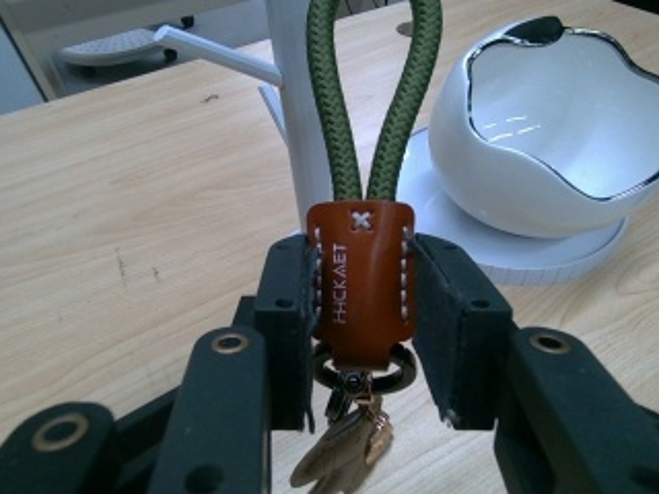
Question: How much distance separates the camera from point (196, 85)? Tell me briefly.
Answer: Somewhere near 46.9 centimetres.

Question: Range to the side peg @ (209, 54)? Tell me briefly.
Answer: The camera is 16.3 centimetres from the side peg @ (209, 54).

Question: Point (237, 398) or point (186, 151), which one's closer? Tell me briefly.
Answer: Point (237, 398) sits closer.

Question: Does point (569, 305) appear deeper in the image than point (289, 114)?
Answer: yes

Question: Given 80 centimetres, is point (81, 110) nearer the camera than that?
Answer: yes

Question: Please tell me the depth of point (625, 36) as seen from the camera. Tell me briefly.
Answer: Around 50.3 centimetres.

